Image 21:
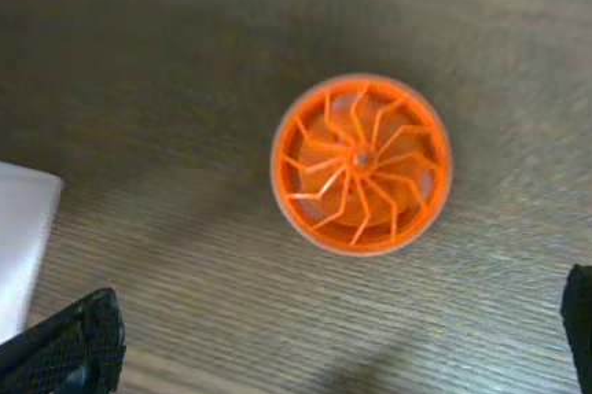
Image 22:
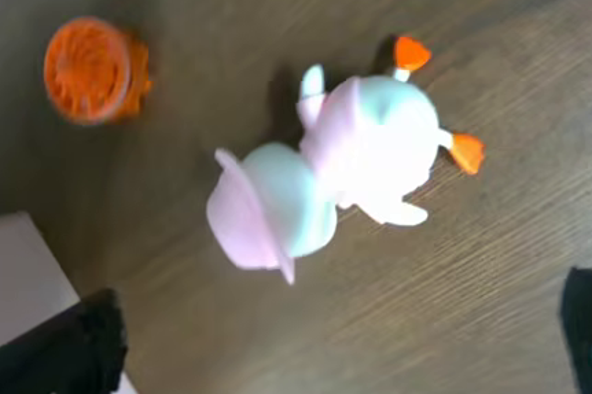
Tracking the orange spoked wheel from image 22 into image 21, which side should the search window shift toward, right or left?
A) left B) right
B) right
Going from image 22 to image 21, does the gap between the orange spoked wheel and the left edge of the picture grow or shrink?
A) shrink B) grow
B) grow
